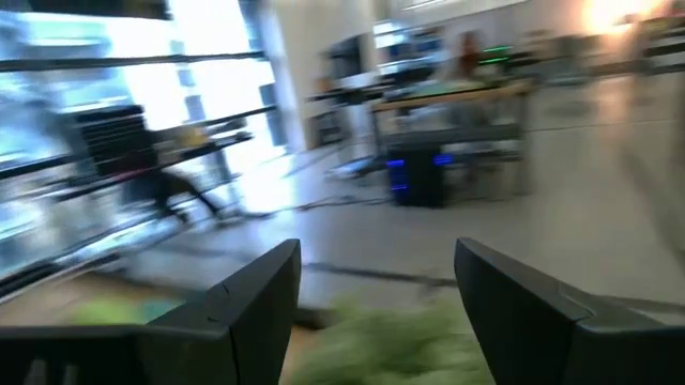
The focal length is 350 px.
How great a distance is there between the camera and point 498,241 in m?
2.127

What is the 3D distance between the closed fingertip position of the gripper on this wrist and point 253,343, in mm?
52

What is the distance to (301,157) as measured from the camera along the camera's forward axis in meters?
5.081

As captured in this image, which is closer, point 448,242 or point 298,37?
point 448,242

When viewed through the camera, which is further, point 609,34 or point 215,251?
point 609,34

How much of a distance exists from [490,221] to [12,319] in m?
2.369

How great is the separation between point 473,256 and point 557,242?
226.3 centimetres

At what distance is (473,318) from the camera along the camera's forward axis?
9.3cm

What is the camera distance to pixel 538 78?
420.0 cm

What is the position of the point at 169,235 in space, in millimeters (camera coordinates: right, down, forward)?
(-1551, 375, 3060)

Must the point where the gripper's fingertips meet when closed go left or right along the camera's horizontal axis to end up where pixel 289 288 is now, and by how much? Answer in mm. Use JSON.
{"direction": "left", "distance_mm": 25}

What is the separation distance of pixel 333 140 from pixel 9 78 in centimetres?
347.5

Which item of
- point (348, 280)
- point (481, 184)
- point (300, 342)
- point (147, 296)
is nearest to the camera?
point (300, 342)

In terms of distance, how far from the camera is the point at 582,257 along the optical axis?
71.92 inches

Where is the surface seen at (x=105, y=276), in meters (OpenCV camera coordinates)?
(-0.412, 0.143, 0.592)

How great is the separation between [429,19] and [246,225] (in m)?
3.406

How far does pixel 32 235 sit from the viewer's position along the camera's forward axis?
2779 millimetres

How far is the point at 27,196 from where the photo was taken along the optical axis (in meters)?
2.743

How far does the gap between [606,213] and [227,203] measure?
319.4 cm

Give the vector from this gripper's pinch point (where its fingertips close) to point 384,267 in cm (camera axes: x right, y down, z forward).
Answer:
(22.7, 42.8, 197.7)

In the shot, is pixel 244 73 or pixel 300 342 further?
pixel 244 73

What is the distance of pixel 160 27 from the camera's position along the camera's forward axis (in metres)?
3.678

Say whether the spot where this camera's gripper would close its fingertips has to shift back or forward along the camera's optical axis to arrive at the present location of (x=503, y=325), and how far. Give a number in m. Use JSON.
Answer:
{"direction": "back", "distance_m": 0.030}

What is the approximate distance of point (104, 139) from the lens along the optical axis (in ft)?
8.281

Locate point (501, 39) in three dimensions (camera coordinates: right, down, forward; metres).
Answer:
(1.872, -1.851, 4.137)

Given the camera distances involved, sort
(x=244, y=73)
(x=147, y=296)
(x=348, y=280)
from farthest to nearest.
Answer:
(x=244, y=73), (x=348, y=280), (x=147, y=296)

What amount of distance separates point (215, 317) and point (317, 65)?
5.046 metres
